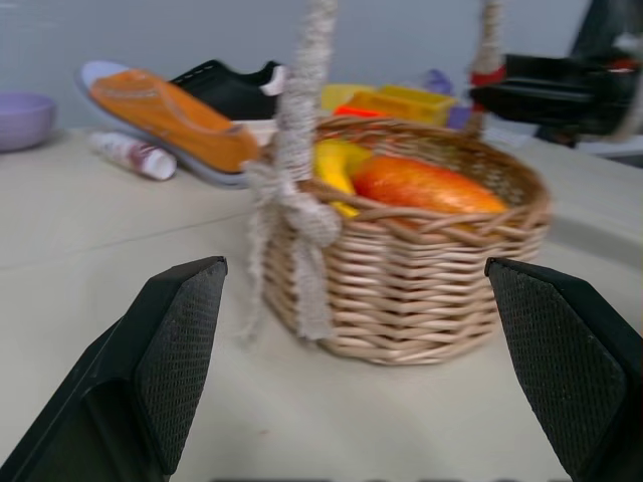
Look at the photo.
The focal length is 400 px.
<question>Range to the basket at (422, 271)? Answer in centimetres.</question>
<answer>20.2 centimetres</answer>
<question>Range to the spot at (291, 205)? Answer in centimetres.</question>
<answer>19.7 centimetres</answer>
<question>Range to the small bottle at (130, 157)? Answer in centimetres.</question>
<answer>45.3 centimetres</answer>
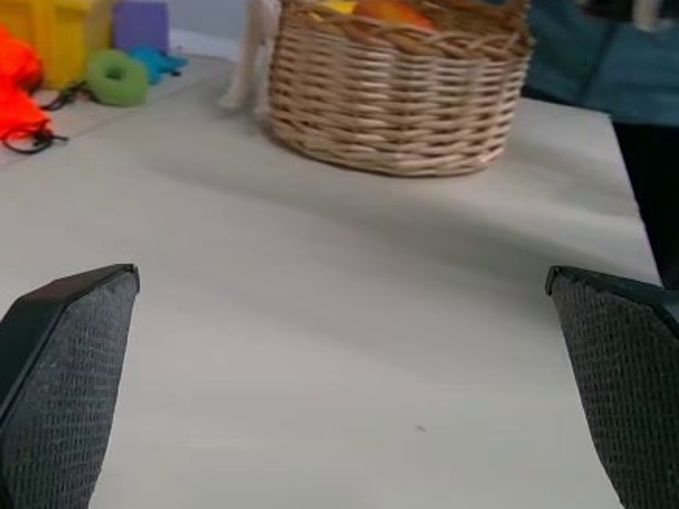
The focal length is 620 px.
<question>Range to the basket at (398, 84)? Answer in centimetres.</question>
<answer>40.6 centimetres</answer>
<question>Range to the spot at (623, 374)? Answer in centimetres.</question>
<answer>8.5 centimetres</answer>
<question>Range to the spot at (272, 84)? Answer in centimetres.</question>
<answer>45.5 centimetres</answer>
